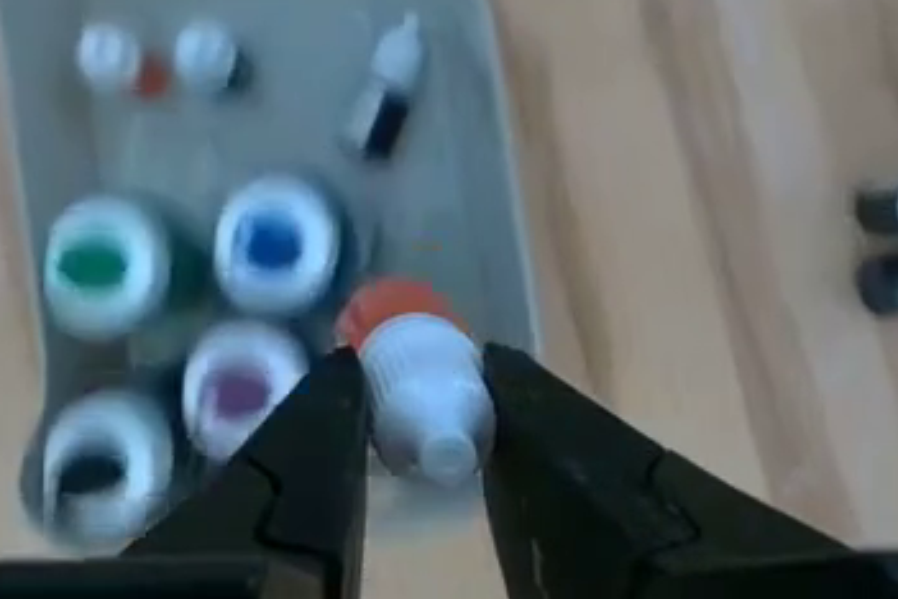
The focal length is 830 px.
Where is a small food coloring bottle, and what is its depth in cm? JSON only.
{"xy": [413, 375], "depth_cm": 9.0}
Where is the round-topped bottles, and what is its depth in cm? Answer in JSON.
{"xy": [111, 267], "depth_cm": 18.7}
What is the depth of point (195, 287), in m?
0.205
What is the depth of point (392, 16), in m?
0.276
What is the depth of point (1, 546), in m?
0.292
